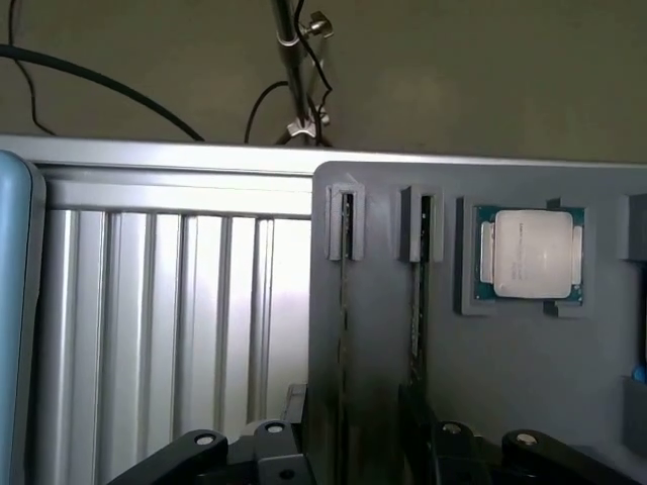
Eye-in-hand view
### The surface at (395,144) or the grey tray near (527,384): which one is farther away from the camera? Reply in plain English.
Between the surface at (395,144) and the grey tray near (527,384), the more distant from the lens is the surface at (395,144).

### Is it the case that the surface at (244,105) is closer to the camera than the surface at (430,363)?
Nope

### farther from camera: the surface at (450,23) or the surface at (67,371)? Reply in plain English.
When the surface at (450,23) and the surface at (67,371) are compared by camera distance, the farther is the surface at (450,23).

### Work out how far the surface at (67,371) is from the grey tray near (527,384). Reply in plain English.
From the surface at (67,371) to the grey tray near (527,384) it is 9.4 inches.

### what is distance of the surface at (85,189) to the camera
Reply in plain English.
The camera is separated from the surface at (85,189) by 8.2 inches.

